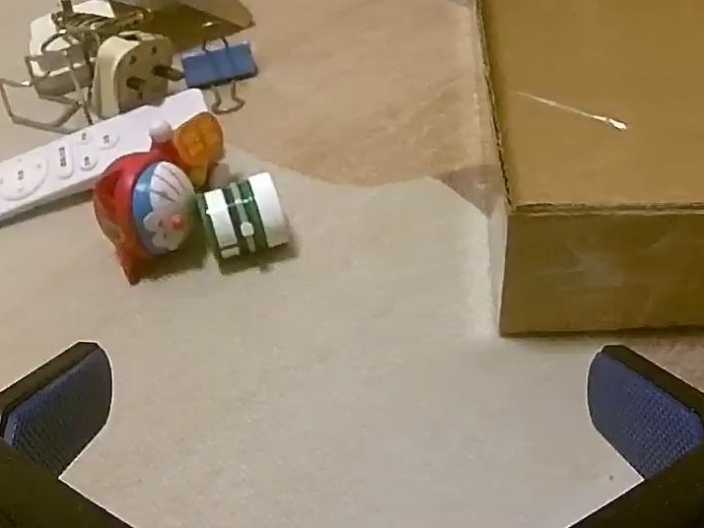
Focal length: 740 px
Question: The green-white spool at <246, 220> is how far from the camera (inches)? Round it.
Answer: 12

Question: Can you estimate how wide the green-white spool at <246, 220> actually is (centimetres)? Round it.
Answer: 3

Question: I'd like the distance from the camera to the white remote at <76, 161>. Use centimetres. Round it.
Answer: 35

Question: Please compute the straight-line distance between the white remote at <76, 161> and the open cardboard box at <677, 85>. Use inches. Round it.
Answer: 13

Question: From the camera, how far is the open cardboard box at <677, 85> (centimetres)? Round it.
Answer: 37

